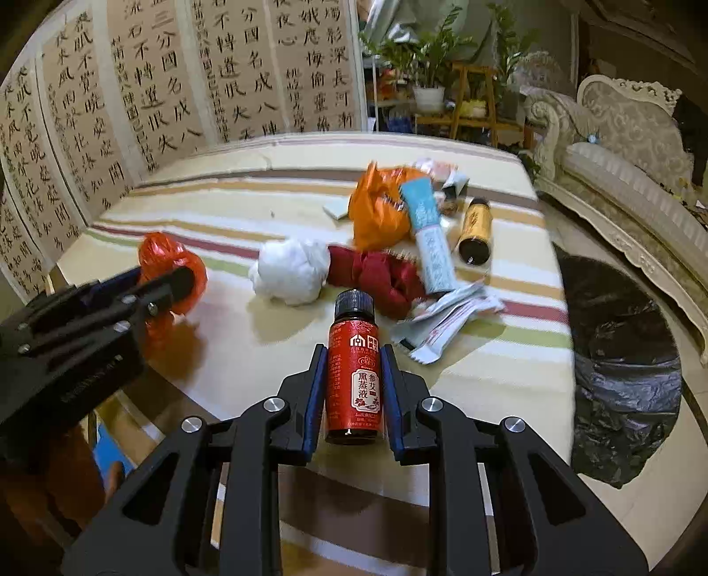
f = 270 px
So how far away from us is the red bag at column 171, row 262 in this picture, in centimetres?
12.7cm
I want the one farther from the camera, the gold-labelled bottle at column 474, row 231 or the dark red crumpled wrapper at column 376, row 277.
the gold-labelled bottle
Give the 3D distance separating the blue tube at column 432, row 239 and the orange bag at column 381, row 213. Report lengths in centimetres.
4.0cm
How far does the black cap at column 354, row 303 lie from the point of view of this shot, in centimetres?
12.9cm
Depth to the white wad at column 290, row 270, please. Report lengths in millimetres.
152mm
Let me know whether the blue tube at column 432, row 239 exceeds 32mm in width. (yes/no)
no
